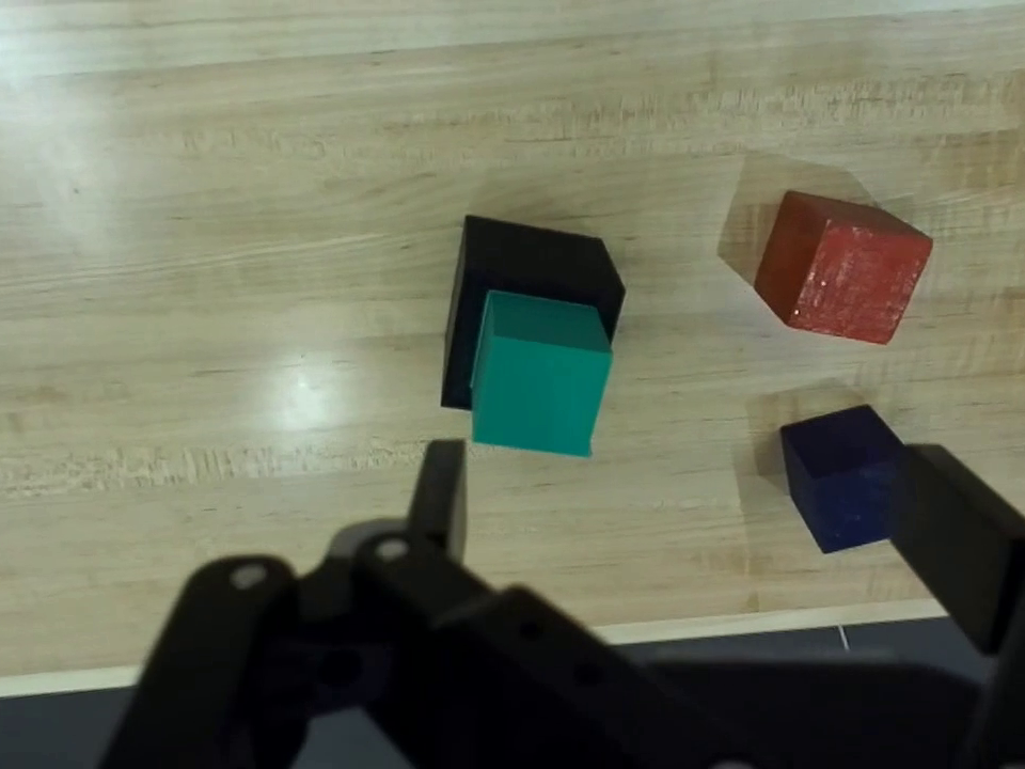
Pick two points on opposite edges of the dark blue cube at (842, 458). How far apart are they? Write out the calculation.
Actual size ≈ 7.1 cm
Edges: (831, 412), (864, 544)
Size in the image = √((864 - 831)² + (544 - 412)²) = 136 px
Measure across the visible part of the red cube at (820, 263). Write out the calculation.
Actual size ≈ 6.8 cm
Edges: (765, 248), (913, 290)
Size in the image = √((913 - 765)² + (290 - 248)²) = 154 px
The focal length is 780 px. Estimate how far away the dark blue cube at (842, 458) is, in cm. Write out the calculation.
Depth = focal length · actual size / size in the image = 780 · 7.1 / 136 = 40.7 cm
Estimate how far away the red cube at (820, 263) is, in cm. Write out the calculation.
Depth = focal length · actual size / size in the image = 780 · 6.8 / 154 = 34.4 cm
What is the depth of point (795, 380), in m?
0.417
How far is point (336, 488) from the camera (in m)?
0.434
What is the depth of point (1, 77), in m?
0.327
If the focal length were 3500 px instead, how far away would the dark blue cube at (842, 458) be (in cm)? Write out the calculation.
Depth = focal length · actual size / size in the image = 3500 · 7.1 / 136 = 182.7 cm
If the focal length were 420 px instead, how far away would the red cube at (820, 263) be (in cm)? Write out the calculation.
Depth = focal length · actual size / size in the image = 420 · 6.8 / 154 = 18.5 cm
